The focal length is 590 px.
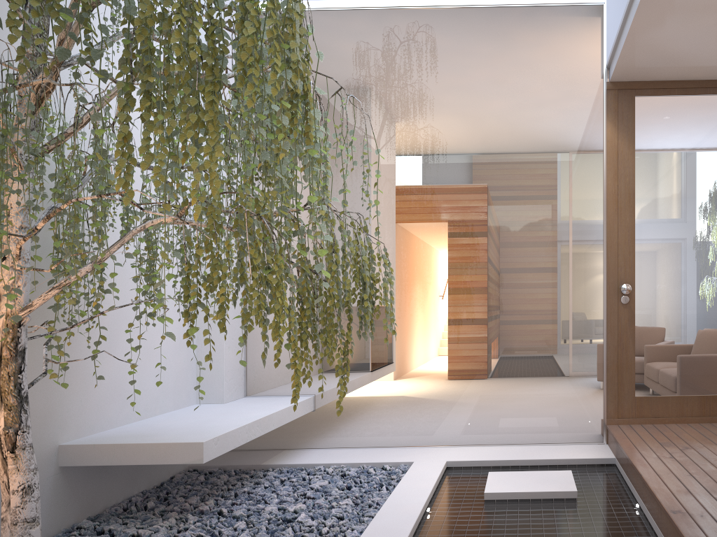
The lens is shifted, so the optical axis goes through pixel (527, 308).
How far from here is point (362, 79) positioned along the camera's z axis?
4227 mm

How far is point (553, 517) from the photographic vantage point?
9.55 ft

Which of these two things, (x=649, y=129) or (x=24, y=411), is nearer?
(x=24, y=411)

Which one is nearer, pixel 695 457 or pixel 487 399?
pixel 695 457

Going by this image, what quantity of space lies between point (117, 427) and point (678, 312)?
138 inches

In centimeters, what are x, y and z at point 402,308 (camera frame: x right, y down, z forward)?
(-88, 0, 423)

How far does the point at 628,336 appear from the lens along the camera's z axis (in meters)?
4.22

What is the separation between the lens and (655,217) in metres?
4.23

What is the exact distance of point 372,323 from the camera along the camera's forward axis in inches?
90.8

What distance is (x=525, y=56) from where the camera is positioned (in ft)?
13.9

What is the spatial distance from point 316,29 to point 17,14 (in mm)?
3297

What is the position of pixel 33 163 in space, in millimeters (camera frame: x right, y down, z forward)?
(-1218, -359, 1454)

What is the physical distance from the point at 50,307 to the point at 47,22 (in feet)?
3.85

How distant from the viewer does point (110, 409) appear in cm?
312

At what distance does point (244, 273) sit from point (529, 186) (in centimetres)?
267

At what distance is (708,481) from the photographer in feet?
9.27

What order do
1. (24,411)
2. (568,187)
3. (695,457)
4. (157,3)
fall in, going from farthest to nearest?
(568,187) > (695,457) > (24,411) > (157,3)

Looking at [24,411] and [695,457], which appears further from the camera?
[695,457]

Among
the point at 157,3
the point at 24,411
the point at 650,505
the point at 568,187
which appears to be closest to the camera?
the point at 157,3

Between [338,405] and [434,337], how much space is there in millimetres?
2007

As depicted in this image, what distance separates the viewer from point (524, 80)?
423 cm

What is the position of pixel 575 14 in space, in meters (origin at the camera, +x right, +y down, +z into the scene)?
(0.33, -2.11, 4.22)

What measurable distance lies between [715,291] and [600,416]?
1209mm
